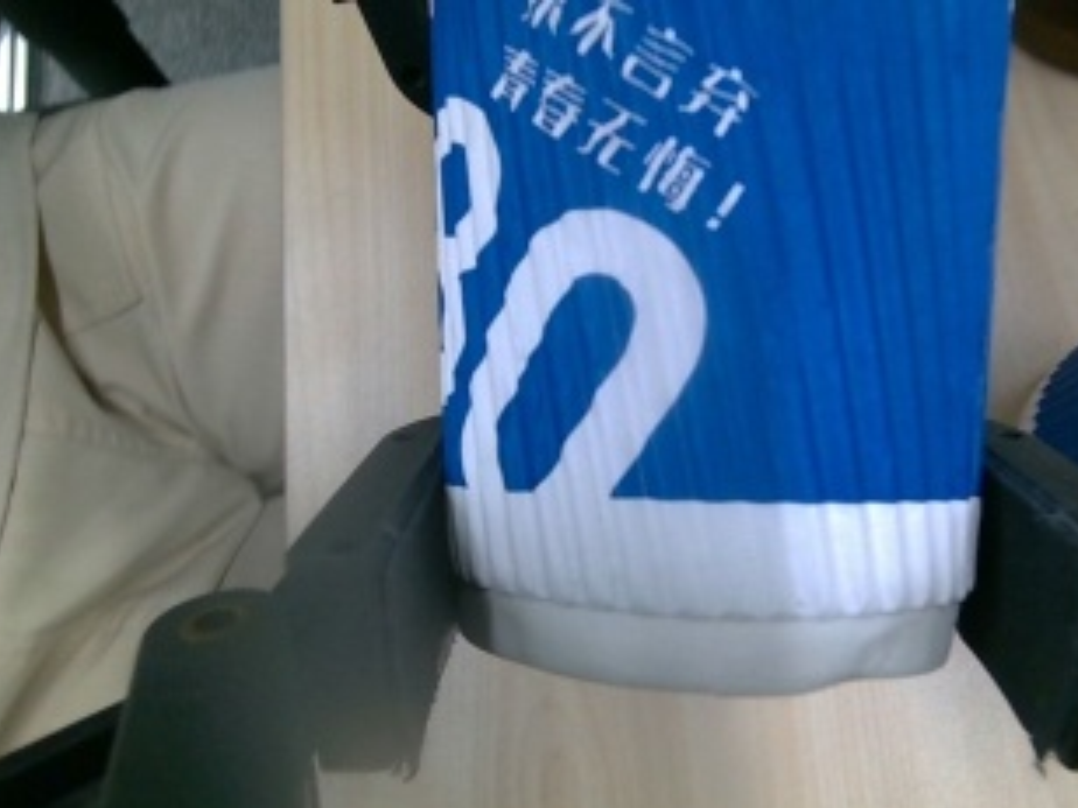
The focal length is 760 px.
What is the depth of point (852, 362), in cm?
6.7
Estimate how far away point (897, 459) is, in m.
0.068
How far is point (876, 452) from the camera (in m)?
0.068
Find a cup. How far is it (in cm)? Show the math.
Location: (719, 162)
Endpoints: (446, 346), (985, 346)
Apparent size = 985 - 446 = 539 px
Real size ≈ 5.0 cm
Distance = focal length × real size / apparent size = 760 × 5.0 / 539 = 7.1 cm
